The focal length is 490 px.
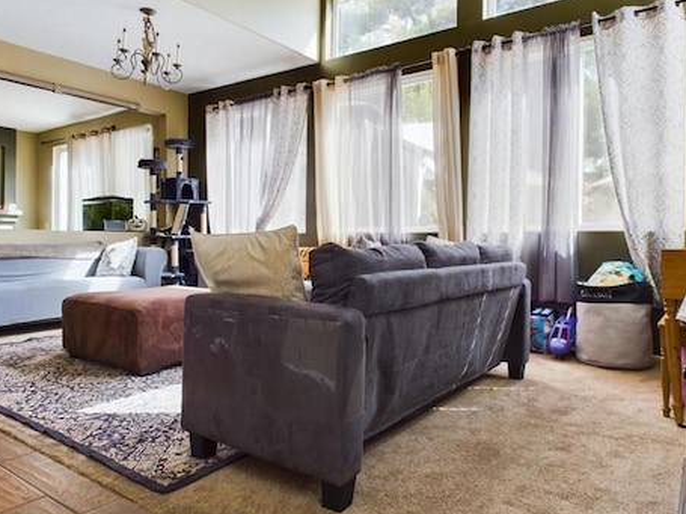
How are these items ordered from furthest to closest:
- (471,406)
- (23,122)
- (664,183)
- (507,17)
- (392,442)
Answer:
(23,122) → (507,17) → (664,183) → (471,406) → (392,442)

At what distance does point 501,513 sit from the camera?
5.03 feet

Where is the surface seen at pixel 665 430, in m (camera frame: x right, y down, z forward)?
(1.44, 0.77, 2.20)

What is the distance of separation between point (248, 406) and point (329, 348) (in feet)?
1.36

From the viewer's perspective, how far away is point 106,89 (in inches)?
217

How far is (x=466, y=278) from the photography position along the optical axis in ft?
7.52

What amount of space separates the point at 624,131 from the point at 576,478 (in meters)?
2.70

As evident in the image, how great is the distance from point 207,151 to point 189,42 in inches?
64.8

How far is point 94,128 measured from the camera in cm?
649

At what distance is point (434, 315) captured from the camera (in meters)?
2.12

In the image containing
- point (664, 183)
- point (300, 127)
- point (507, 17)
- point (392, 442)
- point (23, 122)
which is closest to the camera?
point (392, 442)

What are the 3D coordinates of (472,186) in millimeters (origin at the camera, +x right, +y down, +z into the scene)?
(1115, -613, 4188)

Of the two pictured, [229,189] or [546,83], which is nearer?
[546,83]

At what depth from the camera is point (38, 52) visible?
4.94 m

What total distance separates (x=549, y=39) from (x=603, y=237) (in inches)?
63.1

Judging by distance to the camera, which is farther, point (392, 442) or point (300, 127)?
point (300, 127)

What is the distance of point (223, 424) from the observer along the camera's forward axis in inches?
70.7

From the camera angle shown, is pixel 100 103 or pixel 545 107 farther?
pixel 100 103

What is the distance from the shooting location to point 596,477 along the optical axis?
1768 millimetres

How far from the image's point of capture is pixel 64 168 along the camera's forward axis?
6645 millimetres

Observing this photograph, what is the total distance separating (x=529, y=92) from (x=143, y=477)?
373cm

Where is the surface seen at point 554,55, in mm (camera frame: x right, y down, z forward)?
(1650, -1582, 3755)

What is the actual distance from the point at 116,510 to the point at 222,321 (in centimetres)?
65
